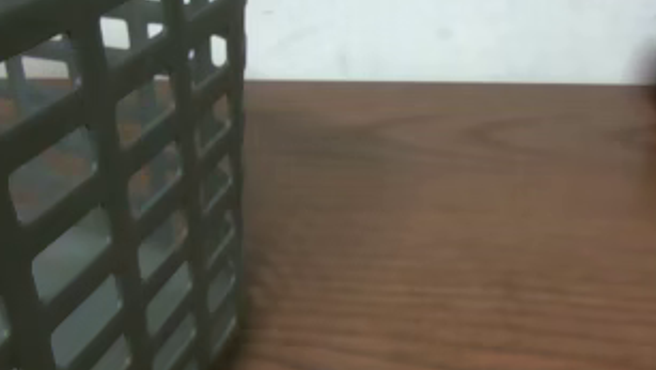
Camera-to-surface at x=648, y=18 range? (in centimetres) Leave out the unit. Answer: 56.2
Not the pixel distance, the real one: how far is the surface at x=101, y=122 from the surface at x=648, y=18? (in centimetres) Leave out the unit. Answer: 52.3
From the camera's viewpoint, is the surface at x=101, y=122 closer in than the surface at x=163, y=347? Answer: yes
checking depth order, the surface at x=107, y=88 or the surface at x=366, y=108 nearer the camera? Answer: surface at x=107, y=88
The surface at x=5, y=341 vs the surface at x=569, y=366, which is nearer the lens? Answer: surface at x=5, y=341
